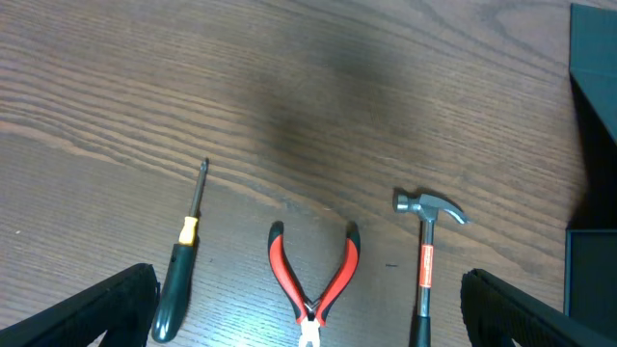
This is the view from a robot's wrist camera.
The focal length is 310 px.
How far from the camera would you say the point at (113, 53) is?
30.1 cm.
nearer the camera? the point at (542, 85) or the point at (572, 311)
The point at (572, 311).
distance from camera to the point at (525, 311)?
6.8 cm.
I'd like the distance from the camera to the point at (529, 192).
29.4 cm.
At what distance from the camera does the point at (331, 237) appear?
27.9 cm.
how far between the point at (440, 74) and the point at (113, 53)
32.2 cm.
Distance between the point at (529, 192) and the point at (331, 237) please
19.4 cm.
